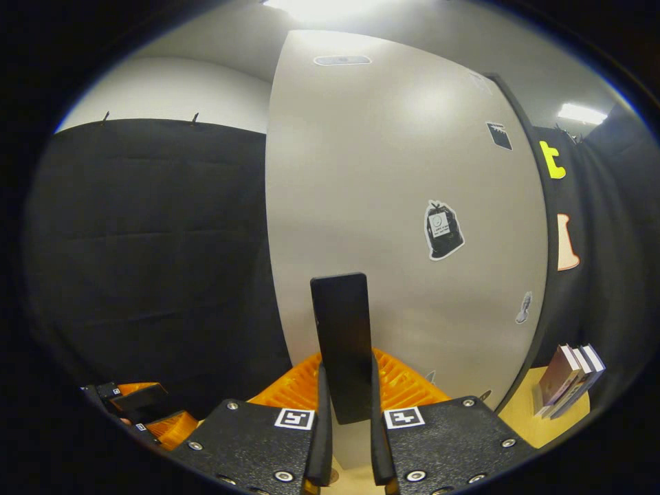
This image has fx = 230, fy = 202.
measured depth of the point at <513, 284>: 0.145 meters
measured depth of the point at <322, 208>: 0.144 meters
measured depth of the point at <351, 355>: 0.123 meters
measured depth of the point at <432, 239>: 0.144 meters
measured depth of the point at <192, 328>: 0.408 meters
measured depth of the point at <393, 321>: 0.147 meters
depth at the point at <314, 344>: 0.148 meters
